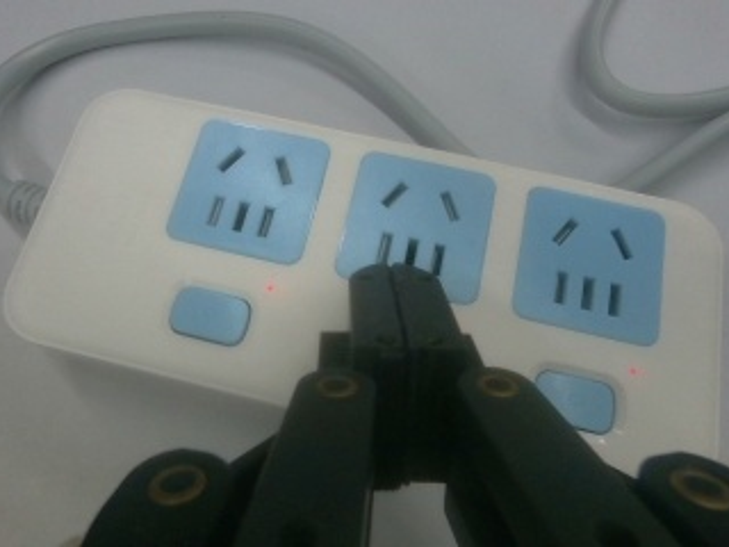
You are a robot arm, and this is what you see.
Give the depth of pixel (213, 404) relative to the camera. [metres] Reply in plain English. Pixel (213, 404) appears at a camera distance of 0.136 metres.
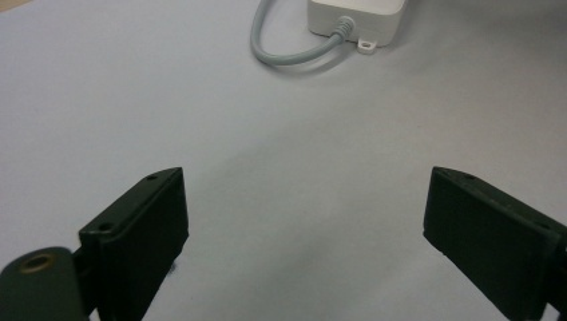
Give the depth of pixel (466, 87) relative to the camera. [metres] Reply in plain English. Pixel (466, 87) appears at a camera distance of 0.199 metres.
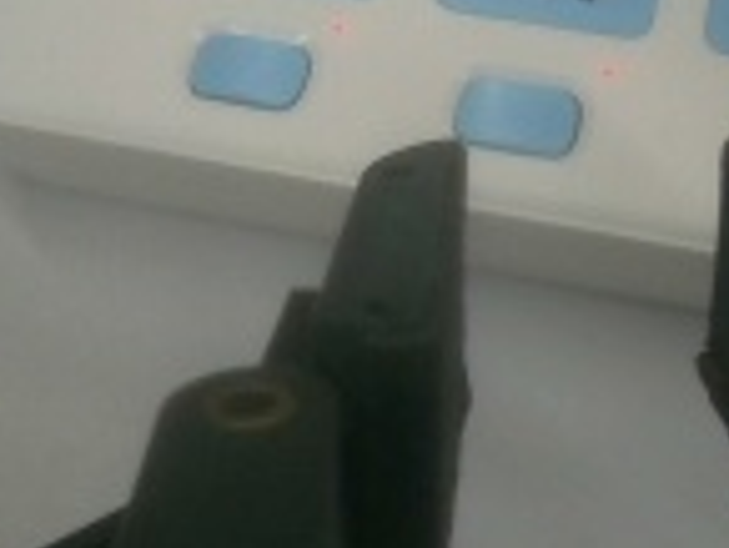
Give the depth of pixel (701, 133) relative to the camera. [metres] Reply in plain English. Pixel (701, 133) appears at a camera distance of 0.154 metres.
